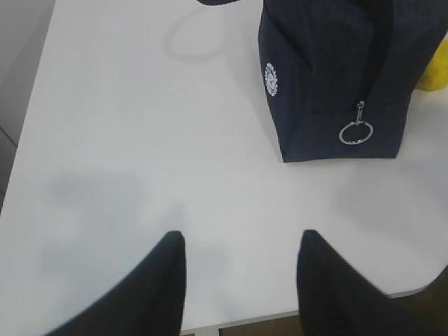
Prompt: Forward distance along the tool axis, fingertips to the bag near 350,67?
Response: Close to 21.0cm.

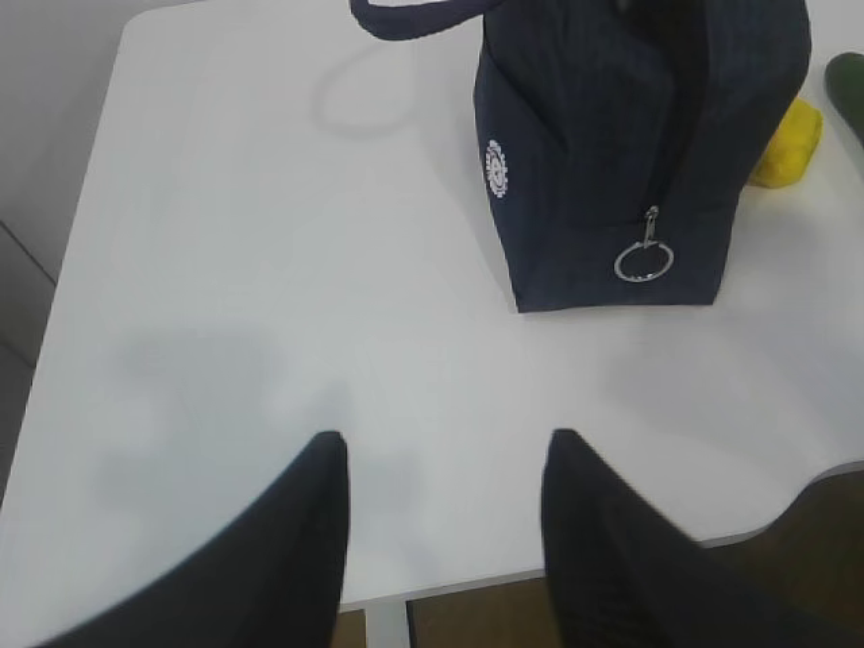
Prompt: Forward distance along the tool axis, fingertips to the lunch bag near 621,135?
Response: Close to 21.0cm.

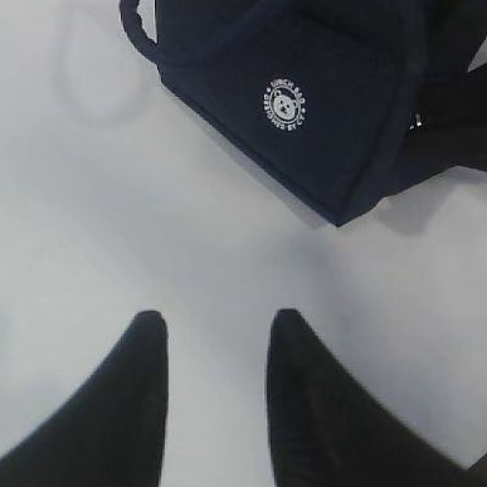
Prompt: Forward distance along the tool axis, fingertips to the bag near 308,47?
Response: Close to 24.1cm.

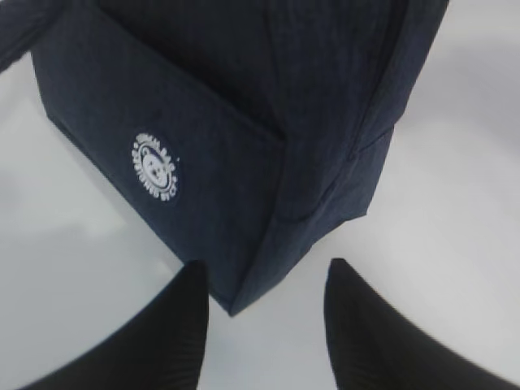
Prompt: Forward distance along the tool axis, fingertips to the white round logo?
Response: Close to 6.8cm.

